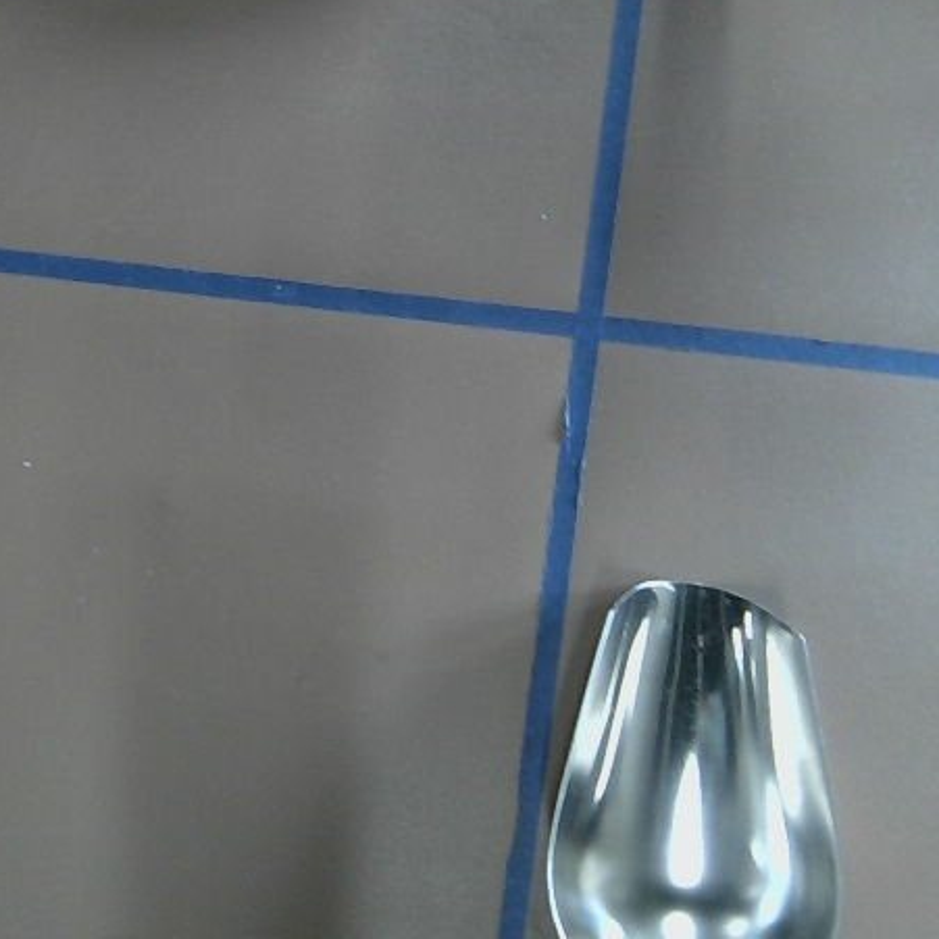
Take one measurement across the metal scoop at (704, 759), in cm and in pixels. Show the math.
Real span ≈ 9.2 cm
Opposite edges: (567, 759), (821, 759)
Apparent span = 821 - 567 = 254 px
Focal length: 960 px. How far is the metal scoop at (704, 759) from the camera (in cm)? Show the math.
Distance = focal length * real span / apparent span = 960 * 9.2 / 254 = 34.8 cm
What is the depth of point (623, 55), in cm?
38.4
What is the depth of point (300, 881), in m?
0.373
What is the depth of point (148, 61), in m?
0.397
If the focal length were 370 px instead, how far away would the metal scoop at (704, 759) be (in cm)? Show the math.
Distance = focal length * real span / apparent span = 370 * 9.2 / 254 = 13.4 cm
